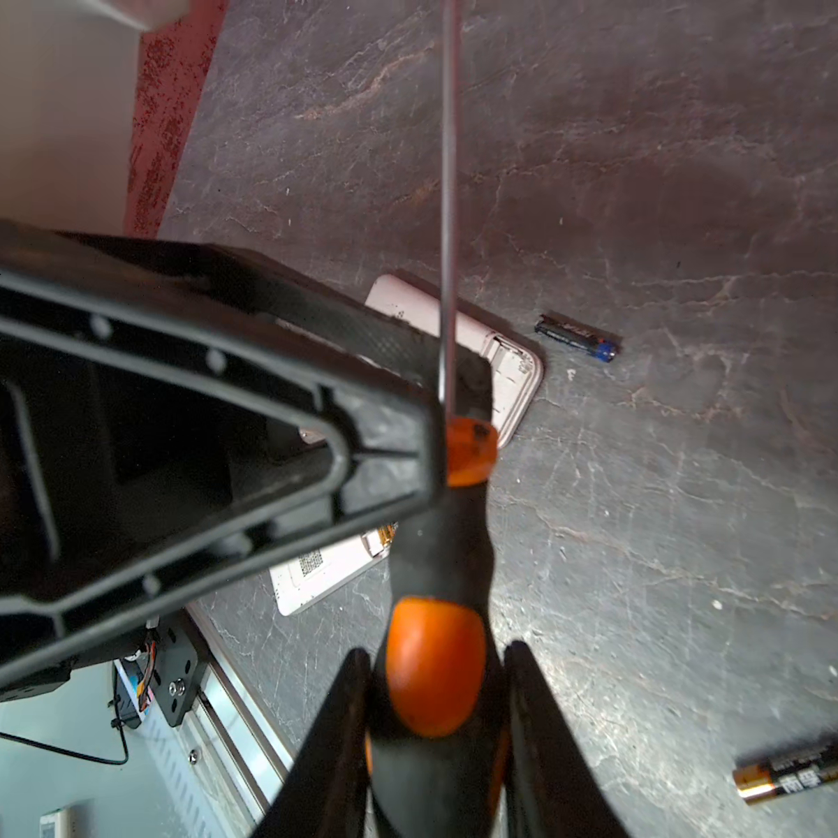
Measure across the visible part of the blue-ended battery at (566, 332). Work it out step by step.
Real size ≈ 4.1 cm
Opposite edges: (539, 320), (616, 354)
Size in the image = sqrt((616 - 539)^2 + (354 - 320)^2) = 84 px
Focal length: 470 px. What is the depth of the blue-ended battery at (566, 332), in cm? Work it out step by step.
Depth = focal length * real size / size in the image = 470 * 4.1 / 84 = 22.9 cm
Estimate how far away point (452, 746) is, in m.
0.067
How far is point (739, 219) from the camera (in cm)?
20.6
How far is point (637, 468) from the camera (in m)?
0.216
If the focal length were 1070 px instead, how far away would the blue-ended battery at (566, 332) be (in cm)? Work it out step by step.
Depth = focal length * real size / size in the image = 1070 * 4.1 / 84 = 52.2 cm
